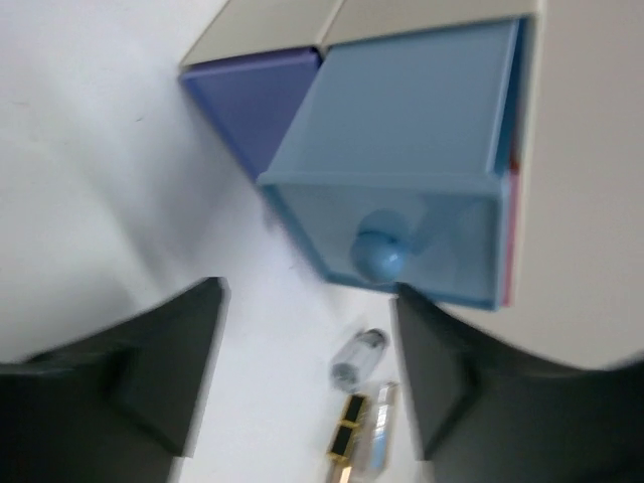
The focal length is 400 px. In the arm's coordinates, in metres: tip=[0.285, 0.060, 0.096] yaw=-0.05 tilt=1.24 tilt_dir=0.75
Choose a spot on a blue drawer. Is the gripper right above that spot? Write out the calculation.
Blue drawer: pixel (385, 180)
Spot straight below the gripper: (141, 267)
Error right in the image ≈ -0.016 m, after correcting for the viewing angle (in raw pixels, the point is right of the landing spot)
Error up in the image ≈ 0.040 m
Image right, in the arm's axes = (cos(yaw), sin(yaw)) = (cos(-0.05), sin(-0.05)) = (0.999, -0.050)
Image up, in the arm's axes = (-sin(yaw), cos(yaw)) = (0.050, 0.999)
Move = error right × image right + error up × image up = -0.016 × (0.999, -0.050) + 0.040 × (0.050, 0.999) = (-0.014, 0.041) m
Target = tip + move = (0.285, 0.060) + (-0.014, 0.041) = (0.271, 0.101) m
Length of the move = √((-0.014)² + 0.041²) = 0.043 m
Lined up (within 0.02 m)? 0.043 ≥ 0.02, so no
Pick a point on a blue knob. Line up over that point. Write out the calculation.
Blue knob: pixel (378, 256)
Spot straight below the gripper: (141, 267)
Error right in the image ≈ -0.003 m
Error up in the image ≈ 0.016 m
Image right, in the arm's axes = (cos(yaw), sin(yaw)) = (cos(-0.05), sin(-0.05)) = (0.999, -0.050)
Image up, in the arm's axes = (-sin(yaw), cos(yaw)) = (0.050, 0.999)
Move = error right × image right + error up × image up = -0.003 × (0.999, -0.050) + 0.016 × (0.050, 0.999) = (-0.002, 0.016) m
Target = tip + move = (0.285, 0.060) + (-0.002, 0.016) = (0.283, 0.076) m
Length of the move = √((-0.002)² + 0.016²) = 0.016 m
Lined up already (within 0.02 m)? 0.016 < 0.02, so yes
